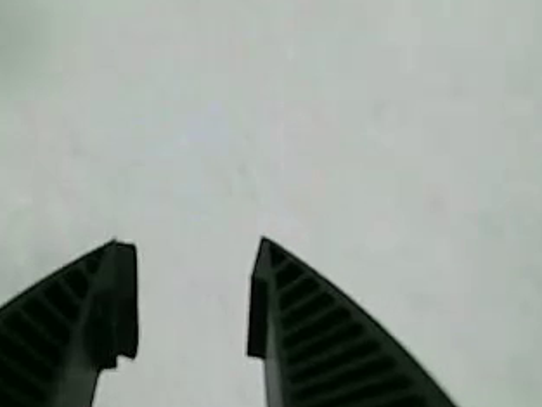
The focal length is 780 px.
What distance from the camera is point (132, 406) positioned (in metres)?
0.214

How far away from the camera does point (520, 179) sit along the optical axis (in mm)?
197

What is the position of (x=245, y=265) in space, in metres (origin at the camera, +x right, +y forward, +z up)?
(-0.007, 0.198, -0.016)

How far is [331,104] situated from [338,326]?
0.273 feet

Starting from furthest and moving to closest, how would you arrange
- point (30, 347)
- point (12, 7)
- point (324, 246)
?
point (324, 246) → point (12, 7) → point (30, 347)

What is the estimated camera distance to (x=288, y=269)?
0.125 m

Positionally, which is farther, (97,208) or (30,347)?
(97,208)

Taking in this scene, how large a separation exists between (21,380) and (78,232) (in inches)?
3.79

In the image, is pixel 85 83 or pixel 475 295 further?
pixel 475 295

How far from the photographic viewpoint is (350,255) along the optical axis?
7.91 inches

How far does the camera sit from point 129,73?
172 millimetres

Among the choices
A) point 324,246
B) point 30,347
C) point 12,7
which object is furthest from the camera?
point 324,246

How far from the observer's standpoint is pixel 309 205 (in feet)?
0.633

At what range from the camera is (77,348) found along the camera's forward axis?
0.341ft

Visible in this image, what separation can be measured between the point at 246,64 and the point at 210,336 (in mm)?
74

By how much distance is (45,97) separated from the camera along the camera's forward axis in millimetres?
172

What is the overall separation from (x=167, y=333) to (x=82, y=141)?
5.8cm

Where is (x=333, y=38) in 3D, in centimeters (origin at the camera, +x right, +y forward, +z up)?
(1.4, 17.5, 3.7)

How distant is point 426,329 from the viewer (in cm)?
21.3

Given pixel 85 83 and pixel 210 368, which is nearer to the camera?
pixel 85 83

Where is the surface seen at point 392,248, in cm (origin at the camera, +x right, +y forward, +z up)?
(3.0, 20.1, -1.1)

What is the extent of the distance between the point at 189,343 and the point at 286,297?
96 mm

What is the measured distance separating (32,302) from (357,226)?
10.4 centimetres
